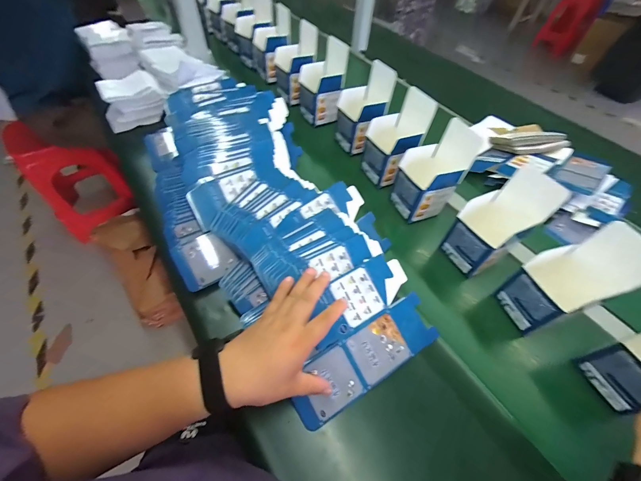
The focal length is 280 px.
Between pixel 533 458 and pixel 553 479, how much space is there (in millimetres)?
25

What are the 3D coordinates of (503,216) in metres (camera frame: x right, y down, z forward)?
(0.317, -0.042, 0.481)

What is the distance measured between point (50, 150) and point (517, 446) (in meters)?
1.634

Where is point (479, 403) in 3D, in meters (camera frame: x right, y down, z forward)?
(0.228, 0.234, 0.399)

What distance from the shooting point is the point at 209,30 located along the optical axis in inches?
44.81

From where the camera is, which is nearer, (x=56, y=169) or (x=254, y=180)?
(x=254, y=180)

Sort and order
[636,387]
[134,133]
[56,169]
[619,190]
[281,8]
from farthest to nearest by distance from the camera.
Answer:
[56,169] > [281,8] > [134,133] > [619,190] > [636,387]

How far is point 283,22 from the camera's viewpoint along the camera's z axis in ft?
2.835

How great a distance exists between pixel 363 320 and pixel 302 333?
0.394ft

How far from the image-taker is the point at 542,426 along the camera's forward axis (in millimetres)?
442

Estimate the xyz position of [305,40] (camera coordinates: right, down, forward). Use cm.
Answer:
(-4.3, -57.2, 79.6)

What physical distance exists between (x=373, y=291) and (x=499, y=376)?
0.994 feet

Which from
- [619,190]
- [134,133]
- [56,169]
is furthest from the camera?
[56,169]

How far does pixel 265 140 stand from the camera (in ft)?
1.739

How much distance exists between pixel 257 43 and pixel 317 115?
0.377 meters

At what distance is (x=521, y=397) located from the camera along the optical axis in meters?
0.474

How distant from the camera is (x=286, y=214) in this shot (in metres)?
0.464

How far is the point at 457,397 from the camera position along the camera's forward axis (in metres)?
0.406

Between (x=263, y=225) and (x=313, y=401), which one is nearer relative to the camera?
(x=313, y=401)

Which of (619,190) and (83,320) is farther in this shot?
(83,320)

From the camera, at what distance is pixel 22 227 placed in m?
1.338

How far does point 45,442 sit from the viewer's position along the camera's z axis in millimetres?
249

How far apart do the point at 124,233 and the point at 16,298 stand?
20.35 inches
